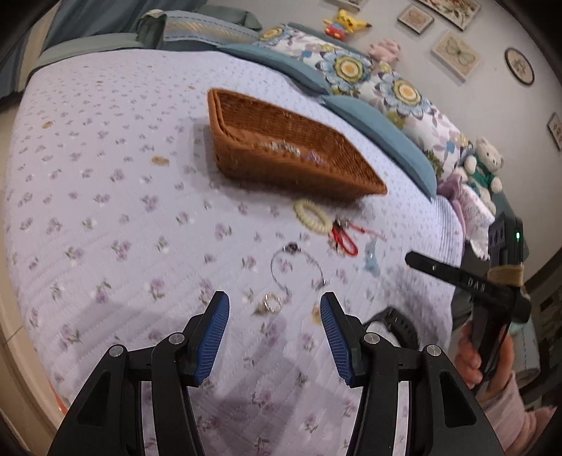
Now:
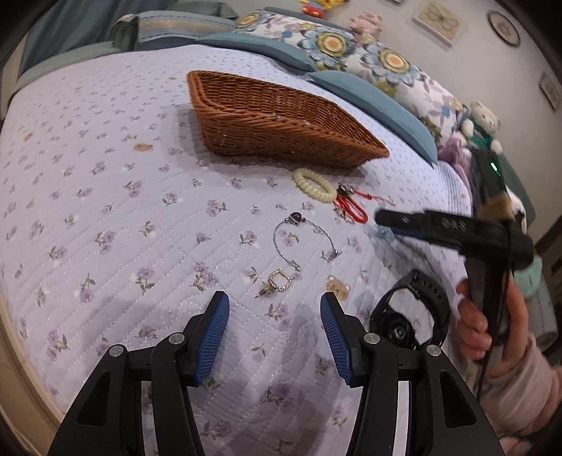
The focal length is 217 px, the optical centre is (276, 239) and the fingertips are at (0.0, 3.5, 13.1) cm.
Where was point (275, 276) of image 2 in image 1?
[269, 299]
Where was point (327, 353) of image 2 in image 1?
[306, 368]
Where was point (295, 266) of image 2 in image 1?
[287, 291]
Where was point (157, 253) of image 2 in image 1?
[169, 267]
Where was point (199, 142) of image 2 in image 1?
[212, 163]
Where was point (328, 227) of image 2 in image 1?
[320, 258]
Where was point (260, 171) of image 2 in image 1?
[265, 198]
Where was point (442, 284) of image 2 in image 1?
[414, 321]
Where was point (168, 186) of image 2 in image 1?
[181, 205]
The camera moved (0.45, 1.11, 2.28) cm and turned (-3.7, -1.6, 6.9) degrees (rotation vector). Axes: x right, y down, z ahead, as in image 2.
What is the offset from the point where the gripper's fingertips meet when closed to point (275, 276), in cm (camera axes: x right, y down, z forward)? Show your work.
In image 1: (269, 299)
Lens distortion: small
Without the rotation = (269, 299) rotated by (3.7, 1.6, -6.9) degrees = (281, 284)
Shift in y = 284 - 276 = 8 px, too small to triangulate
Estimated depth ~ 14.9 cm
Right of the camera = (x - centre x) * depth / focal length = (275 - 276) * 14.9 / 217 = -0.1 cm
Down from the camera = (y - centre y) * depth / focal length = (276 - 239) * 14.9 / 217 = 2.5 cm
From the fingertips = (right, down, depth) - fingertips = (-0.1, 2.5, 14.9) - (0.0, 3.5, 13.1) = (-0.1, -1.0, 1.8) cm
Between the fingers? no
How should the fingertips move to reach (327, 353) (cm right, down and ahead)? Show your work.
In image 1: (306, 368)
Lens distortion: too large to triangulate
Estimated depth ~ 12.5 cm
Right of the camera ~ 3.3 cm
Down from the camera ~ 7.4 cm
From the fingertips = (right, down, depth) - fingertips = (3.3, 7.4, 12.5) - (0.0, 3.5, 13.1) = (3.3, 3.9, -0.6) cm
Between the fingers? no
